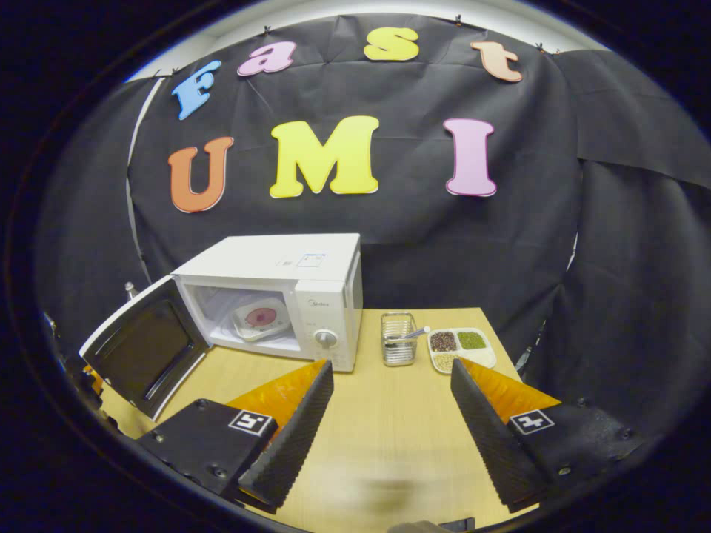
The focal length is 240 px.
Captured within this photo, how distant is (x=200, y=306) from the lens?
20.09 inches

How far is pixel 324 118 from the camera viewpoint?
625 mm

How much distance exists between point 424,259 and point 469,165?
1.295 feet

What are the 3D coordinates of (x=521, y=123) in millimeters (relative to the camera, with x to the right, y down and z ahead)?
(554, -587, 532)

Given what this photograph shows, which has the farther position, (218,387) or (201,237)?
(201,237)

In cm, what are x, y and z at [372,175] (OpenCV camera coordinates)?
(4.6, -32.5, 69.6)

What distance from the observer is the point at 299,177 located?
69.6cm

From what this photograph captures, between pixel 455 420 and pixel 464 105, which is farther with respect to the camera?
pixel 464 105

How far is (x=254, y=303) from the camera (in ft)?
2.044

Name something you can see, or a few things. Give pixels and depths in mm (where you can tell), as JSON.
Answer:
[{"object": "counter", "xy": [381, 436], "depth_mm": 322}, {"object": "microwave", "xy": [278, 296]}]

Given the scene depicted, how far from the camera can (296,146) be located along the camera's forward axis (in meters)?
0.652

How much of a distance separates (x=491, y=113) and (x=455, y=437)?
3.357 ft

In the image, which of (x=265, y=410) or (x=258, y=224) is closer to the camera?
(x=265, y=410)

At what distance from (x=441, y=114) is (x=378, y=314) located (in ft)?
2.526

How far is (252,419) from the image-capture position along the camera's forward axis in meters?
0.067

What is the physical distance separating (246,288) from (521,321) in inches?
39.63

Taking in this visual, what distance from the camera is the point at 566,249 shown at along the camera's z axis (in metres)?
0.640

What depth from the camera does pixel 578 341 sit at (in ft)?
1.801
